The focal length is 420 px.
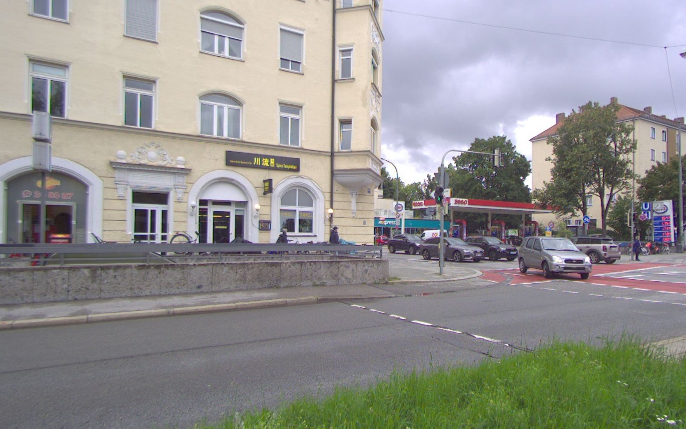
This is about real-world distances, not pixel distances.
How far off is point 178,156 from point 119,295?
31.8 feet

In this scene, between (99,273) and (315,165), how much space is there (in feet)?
42.3

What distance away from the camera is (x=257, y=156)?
19570 mm

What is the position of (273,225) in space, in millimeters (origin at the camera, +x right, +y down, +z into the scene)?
(-3262, 483, 19954)

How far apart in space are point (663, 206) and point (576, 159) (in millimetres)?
11262

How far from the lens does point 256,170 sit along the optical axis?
19643mm

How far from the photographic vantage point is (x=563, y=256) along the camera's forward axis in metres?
15.4

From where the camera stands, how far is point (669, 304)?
894 cm

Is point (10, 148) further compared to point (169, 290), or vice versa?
point (10, 148)

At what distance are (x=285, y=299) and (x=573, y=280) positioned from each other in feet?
33.0

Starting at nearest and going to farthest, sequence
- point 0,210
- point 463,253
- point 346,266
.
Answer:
point 346,266 → point 0,210 → point 463,253

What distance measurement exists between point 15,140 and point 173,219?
5835mm

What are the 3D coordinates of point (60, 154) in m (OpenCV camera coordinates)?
(-10.42, -2.13, 16.08)

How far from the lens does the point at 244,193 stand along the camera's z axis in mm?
19504

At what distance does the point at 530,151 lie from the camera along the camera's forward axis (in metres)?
67.4

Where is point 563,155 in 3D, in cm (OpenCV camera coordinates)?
(2044, -524, 3864)

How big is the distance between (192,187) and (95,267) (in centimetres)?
934

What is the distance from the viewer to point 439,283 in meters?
12.6

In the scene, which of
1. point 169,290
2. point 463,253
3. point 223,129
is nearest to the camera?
point 169,290

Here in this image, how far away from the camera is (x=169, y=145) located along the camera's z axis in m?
17.9

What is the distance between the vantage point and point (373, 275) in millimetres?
12685

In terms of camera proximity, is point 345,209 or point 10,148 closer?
point 10,148

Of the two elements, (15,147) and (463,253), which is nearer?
(15,147)
